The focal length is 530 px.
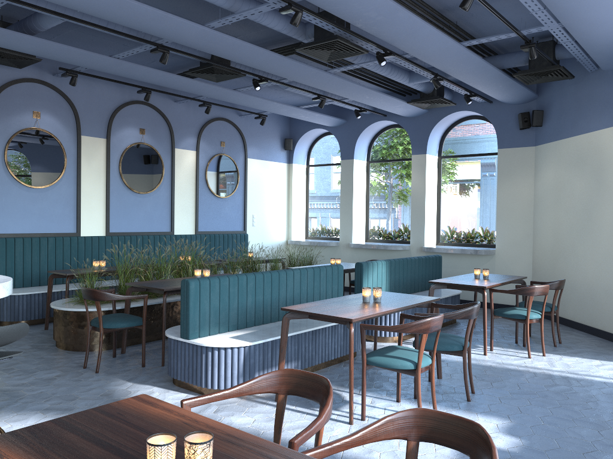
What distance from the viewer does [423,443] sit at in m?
3.49

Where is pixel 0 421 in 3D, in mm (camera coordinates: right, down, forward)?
(-2166, 1361, 3755)

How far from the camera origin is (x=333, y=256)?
10995 mm

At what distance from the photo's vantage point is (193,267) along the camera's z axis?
7303 millimetres

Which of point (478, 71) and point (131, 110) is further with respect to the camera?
point (131, 110)

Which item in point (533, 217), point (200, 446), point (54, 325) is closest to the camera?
point (200, 446)

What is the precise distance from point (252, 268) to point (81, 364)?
3251mm

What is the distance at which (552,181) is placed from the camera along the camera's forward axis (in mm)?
7970

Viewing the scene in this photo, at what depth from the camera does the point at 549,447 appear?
346 centimetres

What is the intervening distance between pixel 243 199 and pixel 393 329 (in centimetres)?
734

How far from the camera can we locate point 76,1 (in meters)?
4.75

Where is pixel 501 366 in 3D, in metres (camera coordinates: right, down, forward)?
(1.97, 1.39, 5.37)

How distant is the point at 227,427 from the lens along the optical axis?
1.81 meters

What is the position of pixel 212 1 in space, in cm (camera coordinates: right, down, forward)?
(-92, -223, 518)

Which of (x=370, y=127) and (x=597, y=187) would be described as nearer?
(x=597, y=187)

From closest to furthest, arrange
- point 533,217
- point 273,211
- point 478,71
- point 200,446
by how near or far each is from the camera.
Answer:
point 200,446 < point 478,71 < point 533,217 < point 273,211

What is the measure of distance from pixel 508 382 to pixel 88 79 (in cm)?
714

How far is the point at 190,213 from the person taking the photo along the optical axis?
9.66 m

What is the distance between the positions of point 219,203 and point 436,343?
6.96 meters

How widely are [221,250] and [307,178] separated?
9.67 feet

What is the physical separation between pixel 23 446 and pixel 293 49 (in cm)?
654

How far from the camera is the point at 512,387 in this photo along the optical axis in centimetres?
470

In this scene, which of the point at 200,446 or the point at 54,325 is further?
the point at 54,325
